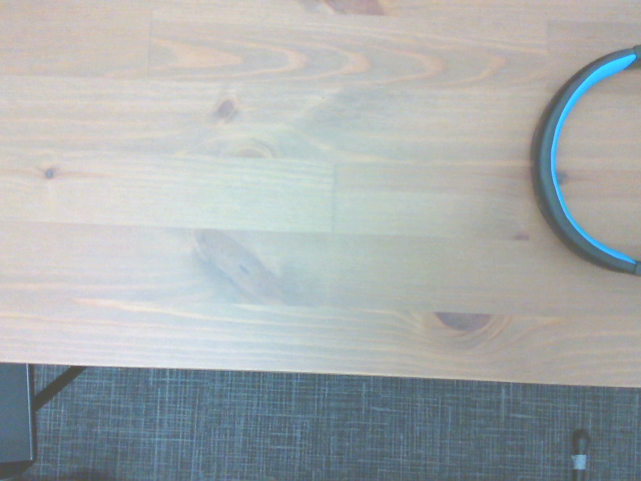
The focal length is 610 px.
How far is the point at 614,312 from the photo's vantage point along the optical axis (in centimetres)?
37.1

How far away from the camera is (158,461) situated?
1.15m

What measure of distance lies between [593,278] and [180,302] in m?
0.25

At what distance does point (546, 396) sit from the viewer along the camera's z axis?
1150mm

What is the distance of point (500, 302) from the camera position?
1.222 ft

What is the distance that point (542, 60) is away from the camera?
37.6 cm

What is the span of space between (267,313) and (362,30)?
185 millimetres

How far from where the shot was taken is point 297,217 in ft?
1.23

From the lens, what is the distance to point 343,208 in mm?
376

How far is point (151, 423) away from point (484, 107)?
3.229ft

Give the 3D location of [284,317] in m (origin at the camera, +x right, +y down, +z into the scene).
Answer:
(-0.023, 0.051, 0.375)

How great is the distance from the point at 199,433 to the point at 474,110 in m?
0.95

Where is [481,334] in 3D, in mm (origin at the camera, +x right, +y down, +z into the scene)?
(97, 60, 372)

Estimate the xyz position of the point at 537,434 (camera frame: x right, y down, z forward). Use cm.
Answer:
(40.3, 37.4, 114.9)

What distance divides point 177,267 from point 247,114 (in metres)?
0.10

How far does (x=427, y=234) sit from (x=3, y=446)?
368mm

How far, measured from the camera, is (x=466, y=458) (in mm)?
1149

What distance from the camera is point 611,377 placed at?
0.37 metres
